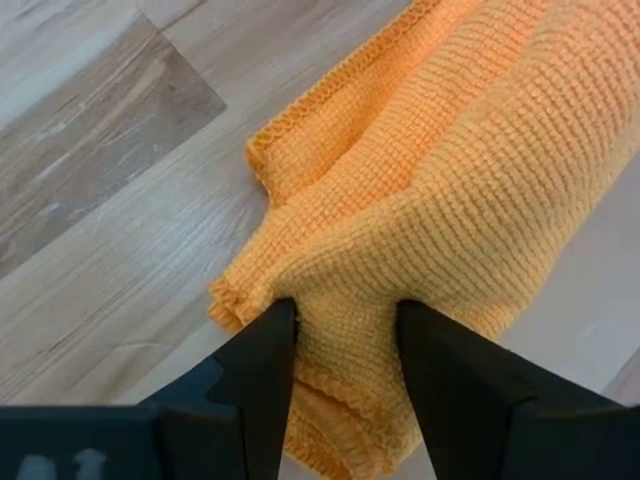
Looking through the camera, pixel <428, 99> is about 10.9 cm away.
Judging by eye, pixel <615, 123> is 9.7 cm from the camera.
The vector from pixel <319, 322> to pixel <631, 110> has a length of 8.5 cm.
Judging by eye, pixel <6, 139> is 10.8 cm from the camera.
The camera's distance to pixel <631, 110> comes out to 9.8 cm.
Looking through the camera, pixel <472, 111> is about 10.0 cm away.
The range from the camera to pixel <282, 38> is 12.1 cm.
